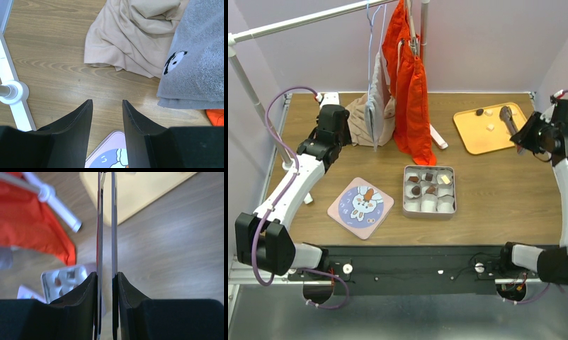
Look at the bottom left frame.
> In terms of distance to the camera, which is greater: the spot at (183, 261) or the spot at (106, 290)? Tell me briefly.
The spot at (106, 290) is deeper.
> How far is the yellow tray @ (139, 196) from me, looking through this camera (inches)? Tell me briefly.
It's 14.7 inches away.
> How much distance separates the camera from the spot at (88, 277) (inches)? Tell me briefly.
Its depth is about 4.8 inches.
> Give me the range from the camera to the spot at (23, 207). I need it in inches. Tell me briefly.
It's about 16.1 inches away.
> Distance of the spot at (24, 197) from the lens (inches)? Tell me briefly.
Looks like 16.5 inches.
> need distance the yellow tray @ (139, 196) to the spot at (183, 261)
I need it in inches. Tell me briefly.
~8.1 inches
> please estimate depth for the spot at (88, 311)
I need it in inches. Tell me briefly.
Roughly 3.5 inches from the viewpoint.
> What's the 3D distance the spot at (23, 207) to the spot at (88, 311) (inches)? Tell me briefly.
approx 17.6 inches
